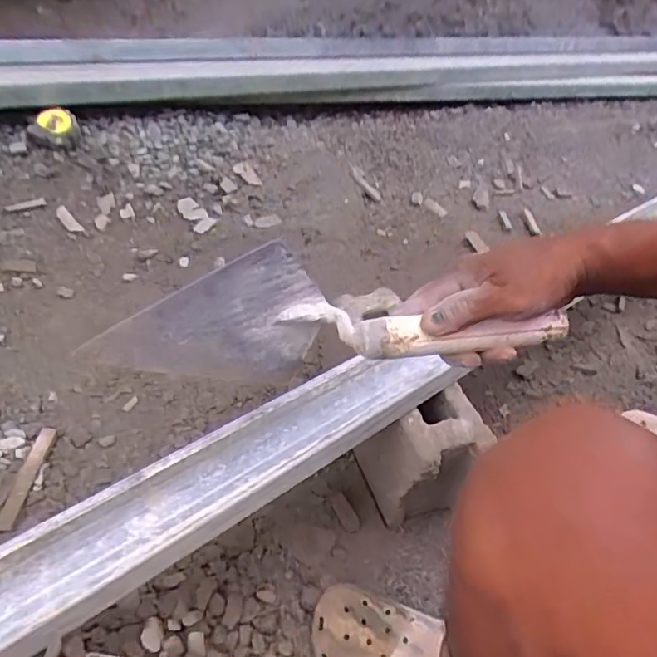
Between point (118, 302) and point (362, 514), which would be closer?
point (362, 514)

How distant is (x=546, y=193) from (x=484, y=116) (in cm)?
33.7

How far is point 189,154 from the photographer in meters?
1.172

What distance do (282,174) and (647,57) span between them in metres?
1.708

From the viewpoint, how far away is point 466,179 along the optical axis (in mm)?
1374

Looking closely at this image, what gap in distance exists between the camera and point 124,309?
3.132ft

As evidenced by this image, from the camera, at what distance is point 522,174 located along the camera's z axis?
1.430 meters

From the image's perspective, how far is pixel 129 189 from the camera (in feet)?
3.600

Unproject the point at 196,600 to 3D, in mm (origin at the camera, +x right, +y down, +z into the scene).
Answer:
(-156, 321, 628)

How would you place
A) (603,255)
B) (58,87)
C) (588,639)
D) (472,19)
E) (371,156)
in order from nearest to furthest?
(588,639) < (603,255) < (58,87) < (371,156) < (472,19)

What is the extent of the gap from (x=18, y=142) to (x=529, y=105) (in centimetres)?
143.4

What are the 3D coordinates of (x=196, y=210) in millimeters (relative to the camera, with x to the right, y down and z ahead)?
(-275, -246, 1107)

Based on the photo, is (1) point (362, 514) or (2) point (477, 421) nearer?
(2) point (477, 421)

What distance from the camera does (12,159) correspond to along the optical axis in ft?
3.496

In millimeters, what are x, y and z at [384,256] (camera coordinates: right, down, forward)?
(118, -154, 1135)

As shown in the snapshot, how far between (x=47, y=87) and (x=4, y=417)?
73.7cm

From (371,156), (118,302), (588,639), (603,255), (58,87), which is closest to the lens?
(588,639)

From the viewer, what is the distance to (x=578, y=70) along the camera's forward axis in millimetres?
1886

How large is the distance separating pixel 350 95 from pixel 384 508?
113.3 cm

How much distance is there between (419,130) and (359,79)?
8.40 inches

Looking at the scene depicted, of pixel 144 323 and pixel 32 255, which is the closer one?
pixel 144 323

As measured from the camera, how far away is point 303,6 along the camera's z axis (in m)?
1.965

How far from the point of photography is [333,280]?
1055 millimetres
